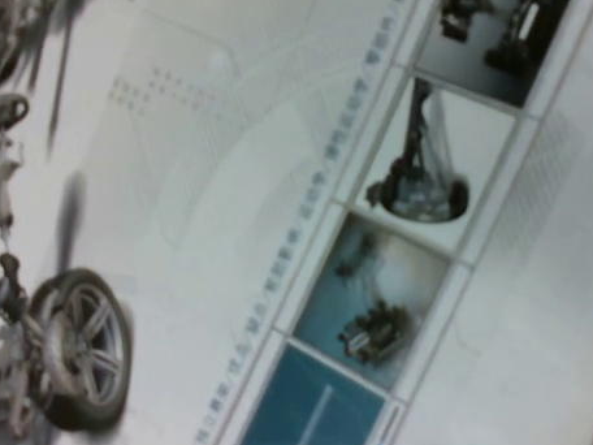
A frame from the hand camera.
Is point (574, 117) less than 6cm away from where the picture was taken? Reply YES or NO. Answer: NO.
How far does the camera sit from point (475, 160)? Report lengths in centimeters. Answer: About 14.3cm.
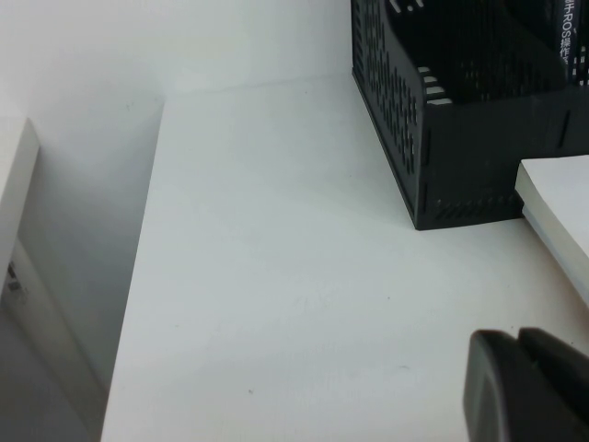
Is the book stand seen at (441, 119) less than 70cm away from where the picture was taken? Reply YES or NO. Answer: YES.
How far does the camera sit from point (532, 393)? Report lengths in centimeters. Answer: About 8.5cm.
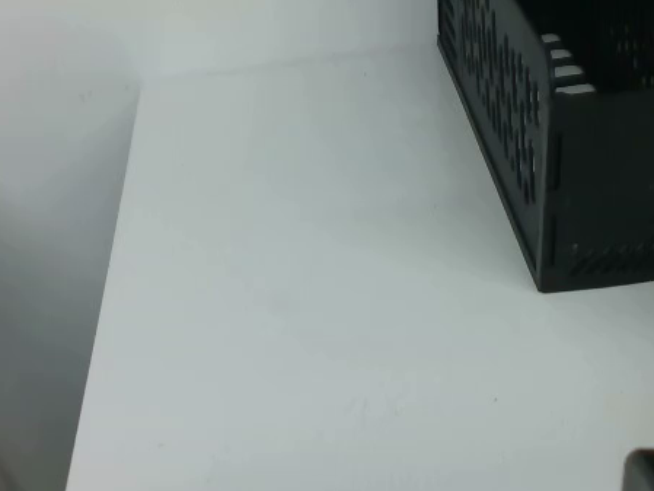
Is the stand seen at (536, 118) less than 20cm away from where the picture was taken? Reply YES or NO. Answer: NO.
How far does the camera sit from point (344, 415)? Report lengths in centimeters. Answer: About 33.7cm.
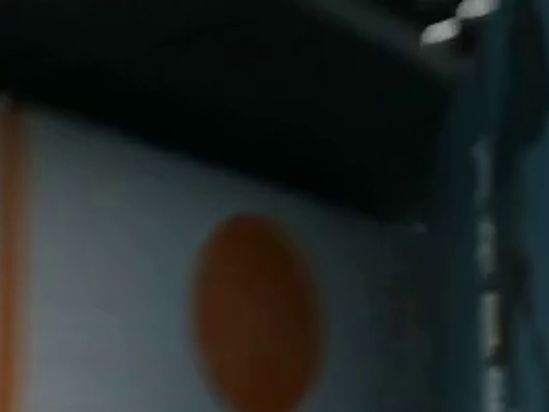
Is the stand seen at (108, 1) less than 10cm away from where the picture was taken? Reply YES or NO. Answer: NO.
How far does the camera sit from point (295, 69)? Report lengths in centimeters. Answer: About 29.1cm.
